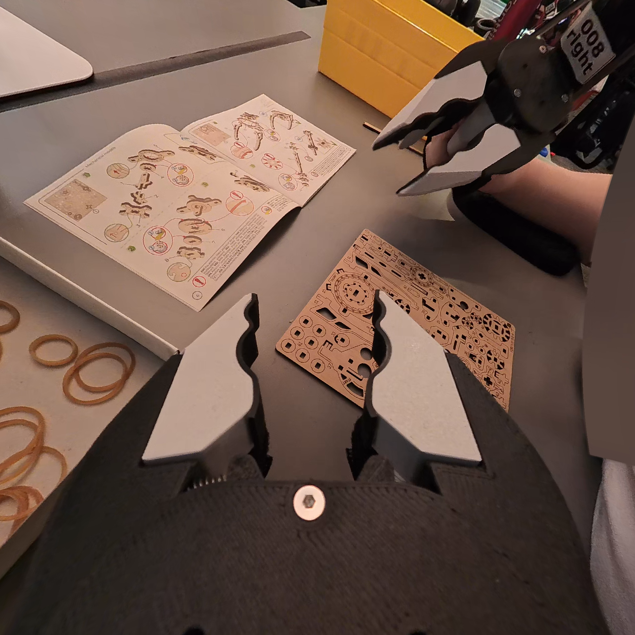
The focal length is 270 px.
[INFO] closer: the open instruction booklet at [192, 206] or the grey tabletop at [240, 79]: the open instruction booklet
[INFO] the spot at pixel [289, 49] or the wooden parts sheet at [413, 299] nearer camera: the wooden parts sheet at [413, 299]
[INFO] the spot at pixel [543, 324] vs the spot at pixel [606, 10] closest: the spot at pixel [606, 10]
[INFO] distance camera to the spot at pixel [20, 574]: 4.2 inches
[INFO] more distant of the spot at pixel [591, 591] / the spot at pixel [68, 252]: the spot at pixel [68, 252]
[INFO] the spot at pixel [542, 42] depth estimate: 8.2 inches
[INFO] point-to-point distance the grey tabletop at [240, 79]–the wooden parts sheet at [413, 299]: 14.6 inches
